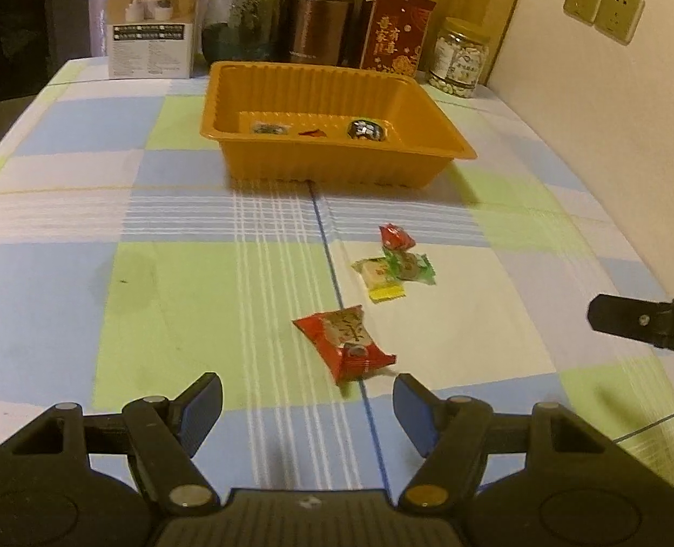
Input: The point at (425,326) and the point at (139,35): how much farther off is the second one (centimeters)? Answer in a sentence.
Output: Taking the point at (425,326) as the reference, the point at (139,35) is farther away by 15.1 cm.
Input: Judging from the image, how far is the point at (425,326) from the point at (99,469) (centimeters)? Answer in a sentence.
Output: In the real scene, the point at (425,326) and the point at (99,469) are separated by 24.9 cm, point to point.
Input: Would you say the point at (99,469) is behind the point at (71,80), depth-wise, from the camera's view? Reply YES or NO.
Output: NO
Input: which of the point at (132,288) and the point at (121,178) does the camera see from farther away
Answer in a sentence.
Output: As for the point at (132,288) and the point at (121,178), the farther away is the point at (121,178).
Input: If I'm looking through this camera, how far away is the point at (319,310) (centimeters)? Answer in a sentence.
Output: In this image, the depth of the point at (319,310) is roughly 29.9 cm.
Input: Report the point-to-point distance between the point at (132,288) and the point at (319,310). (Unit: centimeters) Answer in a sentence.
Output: A string stretched from the point at (132,288) to the point at (319,310) would measure 14.2 cm.
